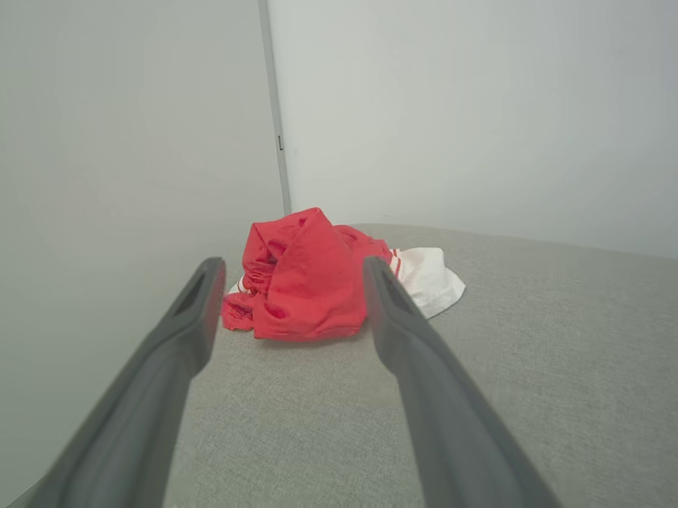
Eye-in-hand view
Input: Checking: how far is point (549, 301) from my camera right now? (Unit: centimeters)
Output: Approx. 35.2 cm
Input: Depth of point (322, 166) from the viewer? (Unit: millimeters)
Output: Approx. 853 mm
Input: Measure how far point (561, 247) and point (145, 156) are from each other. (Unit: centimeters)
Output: Approx. 63.4 cm
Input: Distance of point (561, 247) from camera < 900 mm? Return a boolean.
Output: True
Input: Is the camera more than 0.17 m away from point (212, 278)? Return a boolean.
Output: False
